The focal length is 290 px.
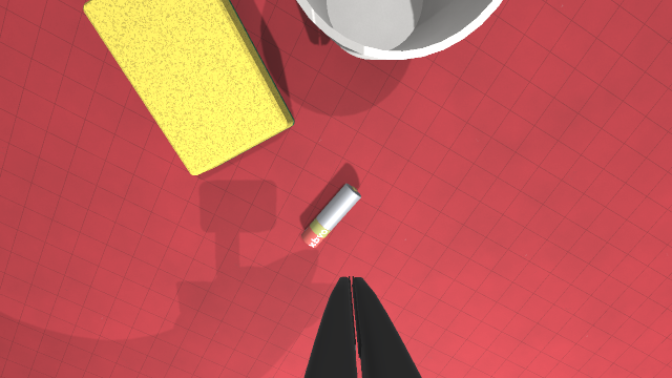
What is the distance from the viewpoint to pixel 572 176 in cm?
20.3

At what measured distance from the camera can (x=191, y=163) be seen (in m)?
0.166

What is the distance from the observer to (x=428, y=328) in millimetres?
235

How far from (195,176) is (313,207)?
0.282ft

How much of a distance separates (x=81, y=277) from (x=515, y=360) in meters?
0.360

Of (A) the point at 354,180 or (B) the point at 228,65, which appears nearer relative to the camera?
(B) the point at 228,65

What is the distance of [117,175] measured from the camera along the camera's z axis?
20.3 cm

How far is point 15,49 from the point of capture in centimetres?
18.2

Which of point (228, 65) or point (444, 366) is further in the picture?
point (444, 366)

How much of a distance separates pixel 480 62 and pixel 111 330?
345mm

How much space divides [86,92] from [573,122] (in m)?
0.326

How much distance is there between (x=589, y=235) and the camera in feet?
0.704

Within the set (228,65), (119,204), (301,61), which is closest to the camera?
(228,65)

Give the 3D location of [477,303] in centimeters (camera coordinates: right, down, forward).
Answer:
(11.3, 9.2, 22.9)

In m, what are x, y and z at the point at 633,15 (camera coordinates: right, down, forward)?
(0.185, -0.108, 0.177)

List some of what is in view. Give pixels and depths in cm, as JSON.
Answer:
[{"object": "sponge", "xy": [194, 75], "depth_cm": 15.4}, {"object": "battery", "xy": [331, 215], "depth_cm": 19.5}]

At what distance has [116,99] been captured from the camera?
0.623 feet

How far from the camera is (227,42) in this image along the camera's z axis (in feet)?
0.492
